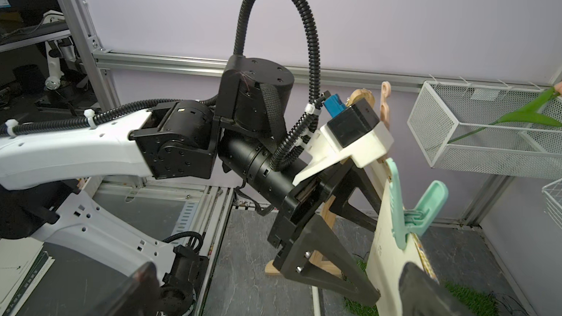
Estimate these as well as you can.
- Must the end effector translate rightward to align with the mint clothespin at (410, 221)?
- Yes
- What's the remaining forward stroke to the mint clothespin at (410, 221)? No need to be exact. Answer in a sentence.
- Ignoring sideways offset, the mint clothespin at (410, 221) is ahead of the fingertips along the gripper's pointing direction by 7 cm.
